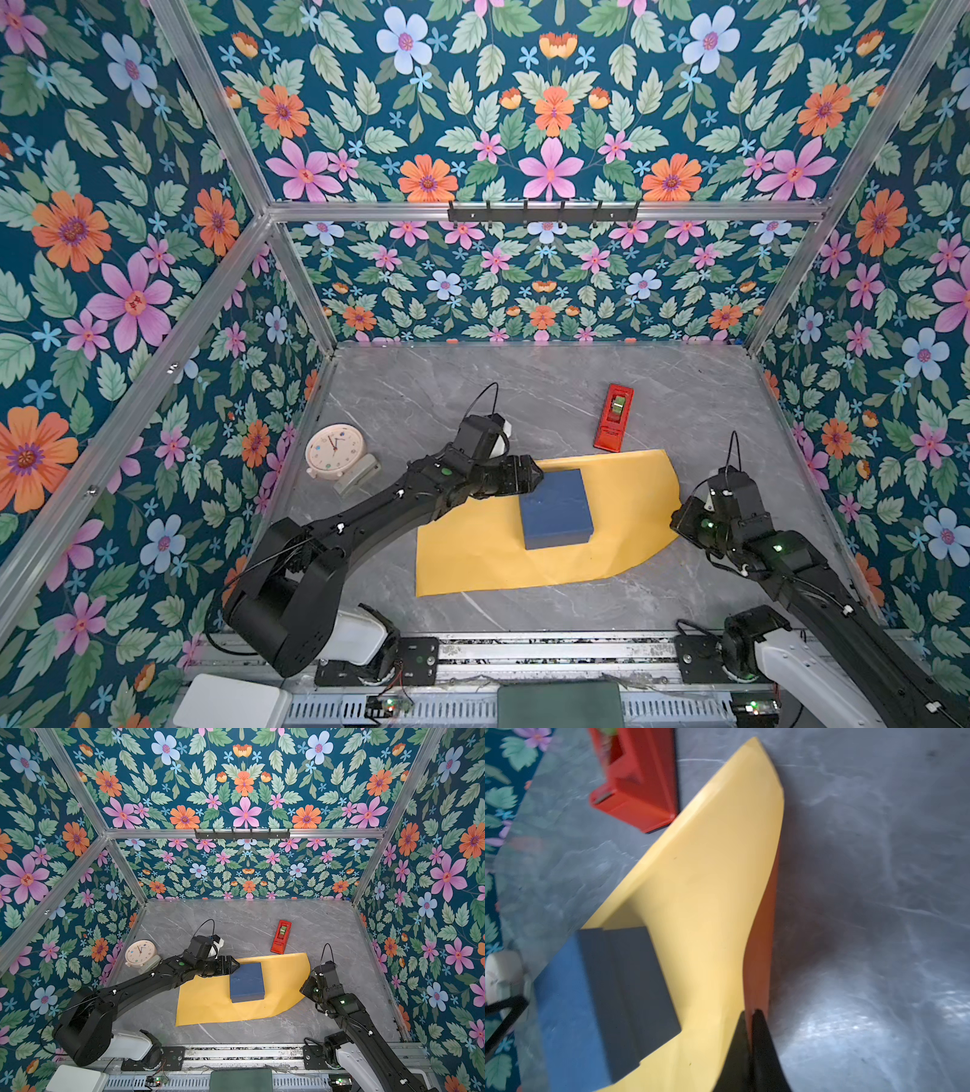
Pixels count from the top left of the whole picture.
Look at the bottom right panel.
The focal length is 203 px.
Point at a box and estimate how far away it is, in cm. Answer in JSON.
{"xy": [571, 995], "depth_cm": 19.6}
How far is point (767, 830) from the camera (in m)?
0.17
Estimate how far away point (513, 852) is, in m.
0.54
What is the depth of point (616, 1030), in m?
0.18
